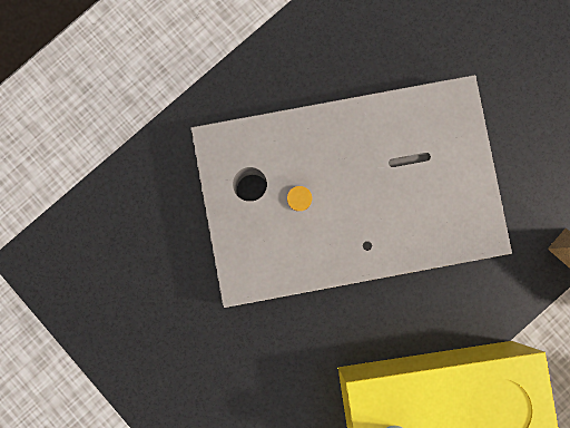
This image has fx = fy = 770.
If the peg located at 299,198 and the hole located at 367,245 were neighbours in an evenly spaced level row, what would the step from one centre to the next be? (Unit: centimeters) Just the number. 5.7
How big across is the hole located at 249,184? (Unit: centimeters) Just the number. 2.4
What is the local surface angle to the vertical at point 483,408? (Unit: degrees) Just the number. 90
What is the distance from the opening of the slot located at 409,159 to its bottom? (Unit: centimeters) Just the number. 0.9
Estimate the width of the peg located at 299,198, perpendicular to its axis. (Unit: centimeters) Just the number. 1.7
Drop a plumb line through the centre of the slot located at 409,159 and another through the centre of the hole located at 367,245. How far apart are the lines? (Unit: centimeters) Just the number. 6.7
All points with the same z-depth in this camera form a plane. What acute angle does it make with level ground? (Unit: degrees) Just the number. 4
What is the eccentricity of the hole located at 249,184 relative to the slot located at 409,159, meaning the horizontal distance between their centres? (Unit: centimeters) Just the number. 11.2
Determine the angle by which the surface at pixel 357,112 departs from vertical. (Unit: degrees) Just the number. 90
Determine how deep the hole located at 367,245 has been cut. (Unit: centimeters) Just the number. 0.7
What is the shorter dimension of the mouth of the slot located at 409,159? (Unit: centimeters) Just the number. 0.6
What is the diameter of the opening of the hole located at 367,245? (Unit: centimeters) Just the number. 0.7
